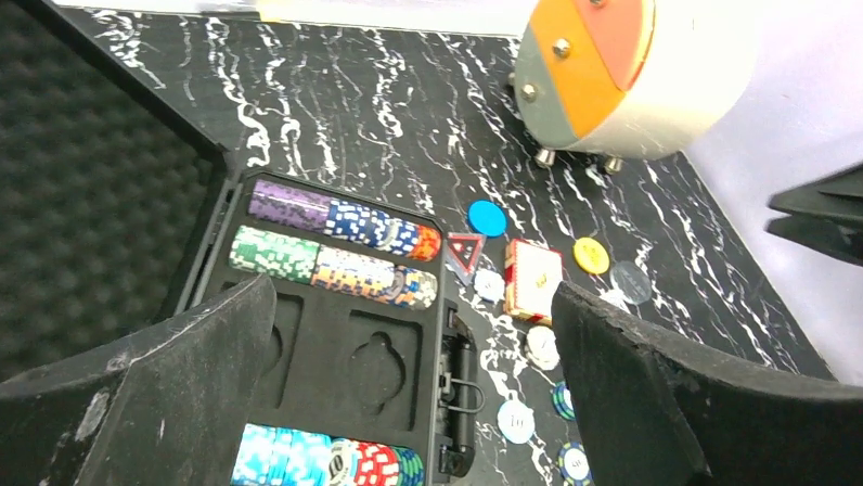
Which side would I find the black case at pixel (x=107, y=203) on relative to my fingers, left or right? left
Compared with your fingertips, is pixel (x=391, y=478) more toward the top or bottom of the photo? bottom
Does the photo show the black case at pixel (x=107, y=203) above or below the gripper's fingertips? above
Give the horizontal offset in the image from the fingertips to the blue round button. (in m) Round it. right by 0.09
